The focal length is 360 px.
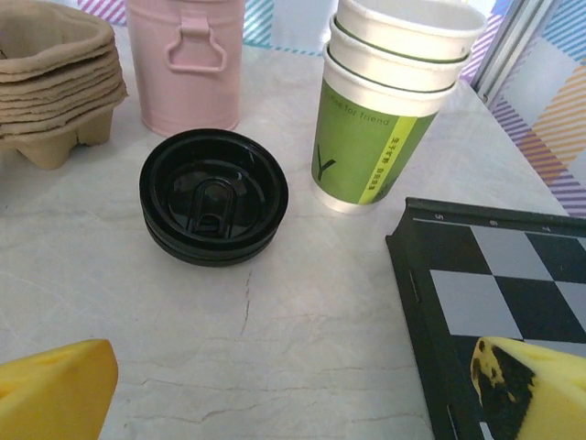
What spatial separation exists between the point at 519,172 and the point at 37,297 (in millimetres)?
428

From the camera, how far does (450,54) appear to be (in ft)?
0.619

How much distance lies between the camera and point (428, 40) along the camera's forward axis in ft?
0.595

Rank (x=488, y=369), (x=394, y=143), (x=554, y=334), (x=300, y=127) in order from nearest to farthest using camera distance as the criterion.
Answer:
(x=488, y=369), (x=554, y=334), (x=394, y=143), (x=300, y=127)

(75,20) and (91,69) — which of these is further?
(75,20)

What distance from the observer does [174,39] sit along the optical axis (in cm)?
25.7

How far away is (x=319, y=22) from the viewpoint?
0.507 m

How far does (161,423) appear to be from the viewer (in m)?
0.167

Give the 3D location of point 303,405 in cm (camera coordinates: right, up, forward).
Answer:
(0.8, -9.4, 18.2)

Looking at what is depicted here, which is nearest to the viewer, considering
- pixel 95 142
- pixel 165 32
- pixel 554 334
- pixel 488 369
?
pixel 488 369

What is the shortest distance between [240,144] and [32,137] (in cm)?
13.2

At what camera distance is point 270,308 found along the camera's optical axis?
0.217m

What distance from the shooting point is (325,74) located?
0.229 metres

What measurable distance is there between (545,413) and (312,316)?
15.5 centimetres

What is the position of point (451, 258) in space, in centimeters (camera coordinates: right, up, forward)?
(9.7, -2.2, 21.4)

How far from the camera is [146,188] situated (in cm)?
20.8

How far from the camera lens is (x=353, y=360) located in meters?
0.203

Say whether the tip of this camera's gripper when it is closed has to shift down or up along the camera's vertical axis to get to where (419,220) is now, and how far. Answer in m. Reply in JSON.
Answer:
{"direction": "up", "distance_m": 0.036}

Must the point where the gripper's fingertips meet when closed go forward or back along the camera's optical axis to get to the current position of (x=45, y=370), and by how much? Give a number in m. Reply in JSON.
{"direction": "back", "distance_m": 0.020}

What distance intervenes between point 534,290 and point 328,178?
14.7 centimetres

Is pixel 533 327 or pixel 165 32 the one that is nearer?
pixel 533 327

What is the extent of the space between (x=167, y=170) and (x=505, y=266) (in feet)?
0.712

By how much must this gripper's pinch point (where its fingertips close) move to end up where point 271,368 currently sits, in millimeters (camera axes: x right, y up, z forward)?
(-11, -44, 99)

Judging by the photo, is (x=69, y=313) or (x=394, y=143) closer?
(x=69, y=313)

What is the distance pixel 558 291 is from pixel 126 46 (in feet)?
1.597

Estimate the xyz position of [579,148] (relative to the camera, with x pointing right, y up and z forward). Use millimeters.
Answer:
(335, 83, 411)

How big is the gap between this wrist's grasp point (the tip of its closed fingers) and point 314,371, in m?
0.113
